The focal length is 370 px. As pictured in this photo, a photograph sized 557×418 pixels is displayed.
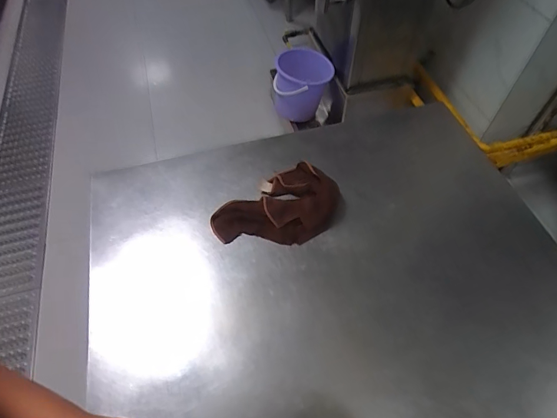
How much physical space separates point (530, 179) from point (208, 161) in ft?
5.650

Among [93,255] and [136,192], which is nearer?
[93,255]

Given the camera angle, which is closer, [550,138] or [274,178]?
[274,178]

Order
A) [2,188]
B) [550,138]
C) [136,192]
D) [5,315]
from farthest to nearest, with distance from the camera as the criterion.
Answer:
1. [2,188]
2. [550,138]
3. [5,315]
4. [136,192]

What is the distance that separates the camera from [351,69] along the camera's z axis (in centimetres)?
159.4

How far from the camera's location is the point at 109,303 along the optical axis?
60.2 cm

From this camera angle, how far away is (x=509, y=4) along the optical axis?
1.486 m

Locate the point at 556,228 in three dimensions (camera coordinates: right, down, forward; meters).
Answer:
(1.182, 0.081, 1.585)

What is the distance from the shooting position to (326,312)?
60.4cm

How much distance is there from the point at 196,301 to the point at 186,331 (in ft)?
0.160

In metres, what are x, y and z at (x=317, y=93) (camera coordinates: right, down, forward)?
(0.181, -0.539, 1.744)

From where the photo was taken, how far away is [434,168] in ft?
2.594

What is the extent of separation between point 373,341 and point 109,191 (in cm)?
55.1

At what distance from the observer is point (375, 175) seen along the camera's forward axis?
805 millimetres

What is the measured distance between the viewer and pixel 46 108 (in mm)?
1971

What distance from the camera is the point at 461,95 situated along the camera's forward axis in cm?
175.0

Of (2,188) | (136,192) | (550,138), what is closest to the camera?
(136,192)

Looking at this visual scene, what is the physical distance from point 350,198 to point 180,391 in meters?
0.463

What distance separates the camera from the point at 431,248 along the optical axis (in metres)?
0.681

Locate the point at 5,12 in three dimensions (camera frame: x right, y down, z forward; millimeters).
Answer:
(-1348, -971, 1836)

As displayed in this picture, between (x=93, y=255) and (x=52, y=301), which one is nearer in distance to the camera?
(x=93, y=255)

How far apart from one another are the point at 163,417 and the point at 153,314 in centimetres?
15.1

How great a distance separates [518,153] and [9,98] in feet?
8.276
